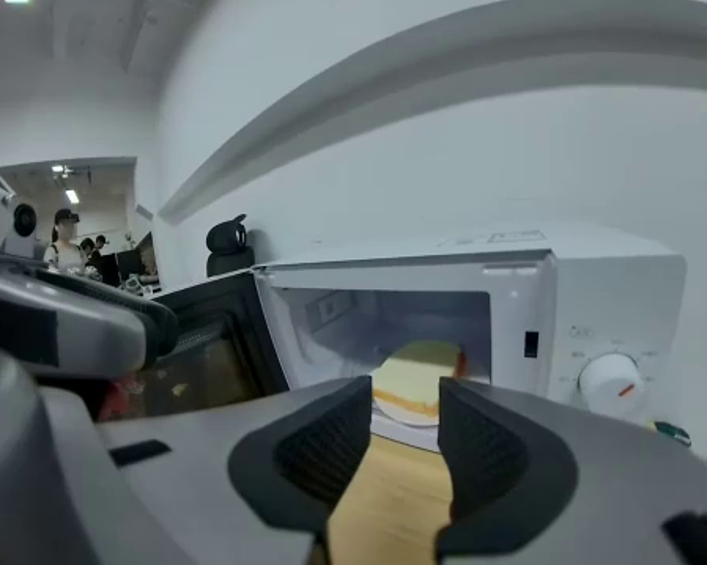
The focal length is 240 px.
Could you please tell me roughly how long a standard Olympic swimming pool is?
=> 50 metres
Compute the depth of pixel (x=232, y=184) in camera coordinates.
=> 130.3 cm
Estimate how far from the lens the white plate @ (x=402, y=414) is.
=> 26.7 cm
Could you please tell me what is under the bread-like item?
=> A white plate
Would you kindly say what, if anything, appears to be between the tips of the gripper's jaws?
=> The edge of a bread-like item on a plate
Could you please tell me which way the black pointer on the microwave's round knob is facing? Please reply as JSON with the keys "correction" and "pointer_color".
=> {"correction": "The pointer mark on the knob is not black; it is red-orange.", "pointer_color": "red-orange"}
How far away does the food @ (x=411, y=384) sit from the point where this was shot?
=> 28.4 cm
